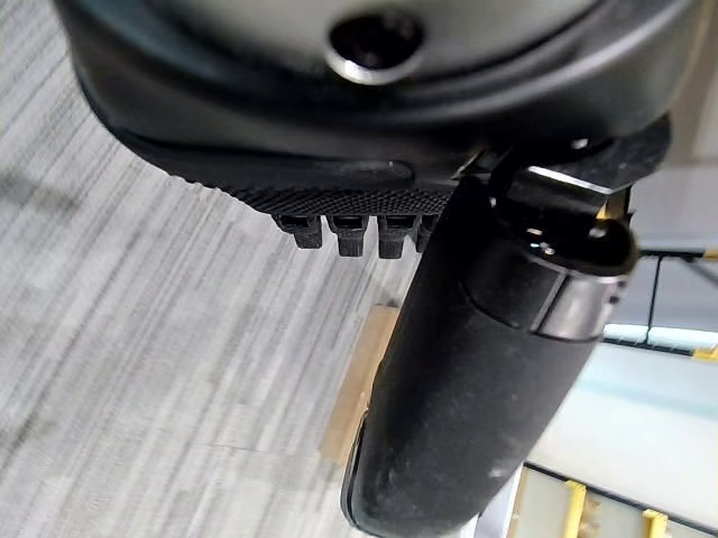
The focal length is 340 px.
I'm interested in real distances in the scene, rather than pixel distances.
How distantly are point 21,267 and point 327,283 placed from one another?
24.17 inches

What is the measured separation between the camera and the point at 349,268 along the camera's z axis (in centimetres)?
103.5

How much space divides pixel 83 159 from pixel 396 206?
0.656m

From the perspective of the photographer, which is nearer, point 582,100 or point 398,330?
point 582,100

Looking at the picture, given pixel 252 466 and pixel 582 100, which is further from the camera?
pixel 252 466

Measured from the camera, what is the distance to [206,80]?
4.9 cm

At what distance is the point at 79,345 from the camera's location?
544 millimetres

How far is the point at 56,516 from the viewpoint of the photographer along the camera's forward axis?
53.4cm

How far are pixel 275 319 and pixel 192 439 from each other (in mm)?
304

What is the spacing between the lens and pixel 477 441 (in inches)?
2.92

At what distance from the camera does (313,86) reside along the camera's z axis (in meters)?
0.049

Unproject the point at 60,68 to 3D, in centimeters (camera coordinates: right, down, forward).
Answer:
(-46.1, -31.5, 48.1)

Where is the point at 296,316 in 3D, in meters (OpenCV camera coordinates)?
(-0.209, 0.087, 0.894)

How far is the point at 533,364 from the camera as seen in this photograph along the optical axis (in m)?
0.065

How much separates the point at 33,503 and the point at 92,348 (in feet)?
0.819

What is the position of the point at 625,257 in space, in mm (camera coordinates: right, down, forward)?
(46, -5, 62)

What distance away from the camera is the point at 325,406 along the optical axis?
102.3cm

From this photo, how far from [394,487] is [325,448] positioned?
0.994 meters

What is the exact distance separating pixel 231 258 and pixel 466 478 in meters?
0.741

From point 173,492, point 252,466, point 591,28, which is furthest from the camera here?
point 252,466

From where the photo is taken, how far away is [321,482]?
1057 millimetres

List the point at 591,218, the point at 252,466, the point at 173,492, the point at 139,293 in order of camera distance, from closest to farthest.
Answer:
1. the point at 591,218
2. the point at 139,293
3. the point at 173,492
4. the point at 252,466

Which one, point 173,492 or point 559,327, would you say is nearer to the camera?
point 559,327
